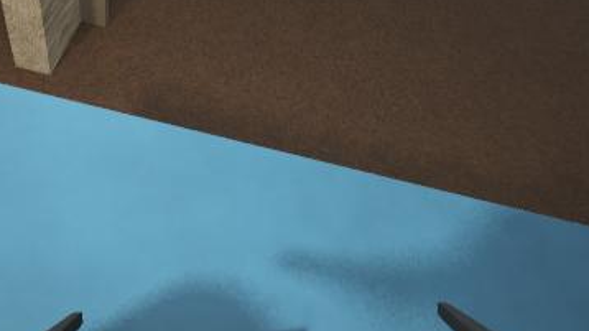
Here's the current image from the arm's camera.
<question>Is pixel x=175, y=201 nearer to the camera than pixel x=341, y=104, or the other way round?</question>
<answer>Closer: pixel x=175, y=201</answer>
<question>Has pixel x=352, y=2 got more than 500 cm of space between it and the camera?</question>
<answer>nope</answer>
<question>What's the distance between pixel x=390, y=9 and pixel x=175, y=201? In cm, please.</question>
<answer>Roughly 220 cm in a straight line.</answer>
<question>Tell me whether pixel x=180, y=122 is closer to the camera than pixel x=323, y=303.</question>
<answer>nope</answer>
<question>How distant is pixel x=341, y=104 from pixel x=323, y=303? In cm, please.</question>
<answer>Somewhere around 156 cm.</answer>
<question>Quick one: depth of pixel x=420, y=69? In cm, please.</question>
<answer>Pixel x=420, y=69 sits about 205 cm away.</answer>
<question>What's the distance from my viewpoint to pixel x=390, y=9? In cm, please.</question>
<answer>226 cm from the camera.</answer>
